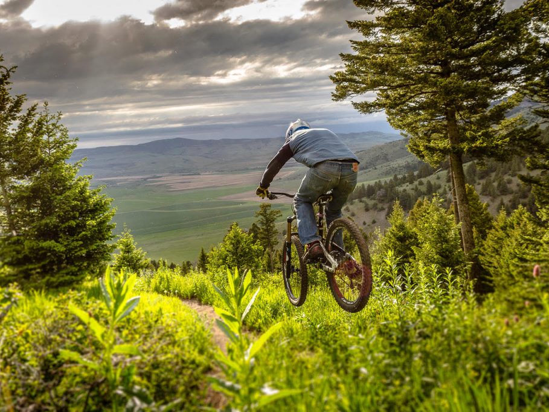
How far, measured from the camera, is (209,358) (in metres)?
2.79

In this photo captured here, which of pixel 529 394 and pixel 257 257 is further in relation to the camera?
pixel 257 257

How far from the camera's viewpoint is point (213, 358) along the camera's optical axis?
2.82 m

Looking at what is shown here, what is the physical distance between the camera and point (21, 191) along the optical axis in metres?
11.7

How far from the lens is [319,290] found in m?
7.32

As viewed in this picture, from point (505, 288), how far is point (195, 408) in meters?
2.57

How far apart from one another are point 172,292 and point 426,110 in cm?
1626

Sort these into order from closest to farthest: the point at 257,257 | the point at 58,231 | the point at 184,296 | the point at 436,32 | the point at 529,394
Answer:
the point at 529,394 < the point at 184,296 < the point at 58,231 < the point at 436,32 < the point at 257,257

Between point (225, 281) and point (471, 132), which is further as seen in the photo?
point (471, 132)

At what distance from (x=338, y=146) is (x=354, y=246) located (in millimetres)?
1902

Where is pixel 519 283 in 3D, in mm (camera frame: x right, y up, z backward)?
(1760, -556, -2318)

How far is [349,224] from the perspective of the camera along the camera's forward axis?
451 cm

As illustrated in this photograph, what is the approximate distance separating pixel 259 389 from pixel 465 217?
19.2 meters

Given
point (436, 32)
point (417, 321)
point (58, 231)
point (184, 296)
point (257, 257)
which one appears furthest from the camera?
point (257, 257)

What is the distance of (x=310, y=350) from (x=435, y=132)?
19.9 metres

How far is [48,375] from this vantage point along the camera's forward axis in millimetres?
2342

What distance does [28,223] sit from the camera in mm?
11295

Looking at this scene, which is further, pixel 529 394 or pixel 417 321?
pixel 417 321

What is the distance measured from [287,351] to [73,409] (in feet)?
5.35

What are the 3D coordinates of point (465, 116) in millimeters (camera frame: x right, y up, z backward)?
(10661, 4974, -17812)

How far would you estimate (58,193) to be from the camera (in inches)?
483

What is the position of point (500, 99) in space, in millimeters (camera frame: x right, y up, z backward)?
(11978, 5651, -16996)

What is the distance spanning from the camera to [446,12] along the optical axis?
549 inches
